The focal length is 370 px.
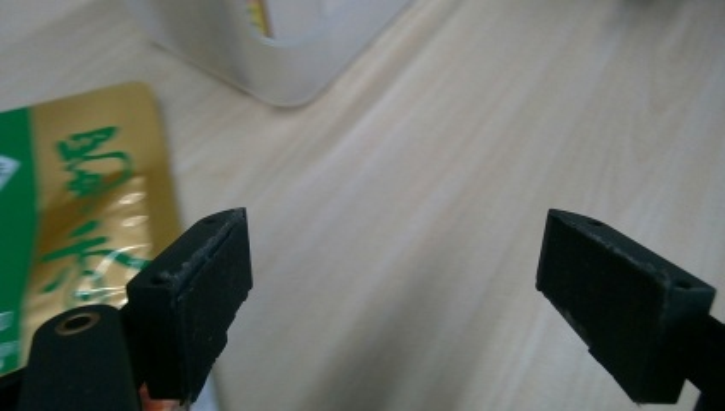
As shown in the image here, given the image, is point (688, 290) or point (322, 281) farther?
point (322, 281)

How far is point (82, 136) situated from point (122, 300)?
0.10m

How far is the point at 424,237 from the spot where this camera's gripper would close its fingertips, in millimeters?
65

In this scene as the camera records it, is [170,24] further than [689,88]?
No

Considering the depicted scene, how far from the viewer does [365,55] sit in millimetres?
233

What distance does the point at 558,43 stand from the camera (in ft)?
0.80

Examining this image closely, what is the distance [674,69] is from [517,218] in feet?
0.54

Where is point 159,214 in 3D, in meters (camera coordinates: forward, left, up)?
(0.172, 0.094, -0.004)

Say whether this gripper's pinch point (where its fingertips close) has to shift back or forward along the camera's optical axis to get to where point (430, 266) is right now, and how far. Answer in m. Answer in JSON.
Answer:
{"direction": "forward", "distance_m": 0.055}

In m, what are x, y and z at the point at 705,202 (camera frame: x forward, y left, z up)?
(0.188, -0.175, 0.002)

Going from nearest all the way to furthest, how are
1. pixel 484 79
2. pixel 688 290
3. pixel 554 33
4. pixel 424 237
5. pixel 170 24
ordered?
pixel 688 290 → pixel 424 237 → pixel 170 24 → pixel 484 79 → pixel 554 33

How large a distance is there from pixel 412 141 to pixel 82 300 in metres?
0.17

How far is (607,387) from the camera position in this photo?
14.6 cm

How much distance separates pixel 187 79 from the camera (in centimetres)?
22.0

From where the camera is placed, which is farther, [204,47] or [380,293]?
[204,47]

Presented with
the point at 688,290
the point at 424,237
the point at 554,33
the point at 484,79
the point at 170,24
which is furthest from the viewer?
the point at 554,33

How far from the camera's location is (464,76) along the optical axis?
0.744ft

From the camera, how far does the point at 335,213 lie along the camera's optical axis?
18.0 centimetres

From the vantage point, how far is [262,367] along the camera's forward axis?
14.6cm

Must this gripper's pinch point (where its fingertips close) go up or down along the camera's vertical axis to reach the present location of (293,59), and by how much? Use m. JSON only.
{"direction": "up", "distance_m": 0.075}

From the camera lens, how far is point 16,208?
167mm

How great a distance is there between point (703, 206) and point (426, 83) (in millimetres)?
158

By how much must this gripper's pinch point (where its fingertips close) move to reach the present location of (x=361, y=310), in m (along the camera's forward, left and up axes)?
(0.044, 0.010, -0.037)

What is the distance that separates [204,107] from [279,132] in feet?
0.16

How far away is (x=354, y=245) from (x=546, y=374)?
95mm

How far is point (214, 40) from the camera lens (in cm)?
18.2

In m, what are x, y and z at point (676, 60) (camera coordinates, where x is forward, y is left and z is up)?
(0.239, -0.204, 0.094)
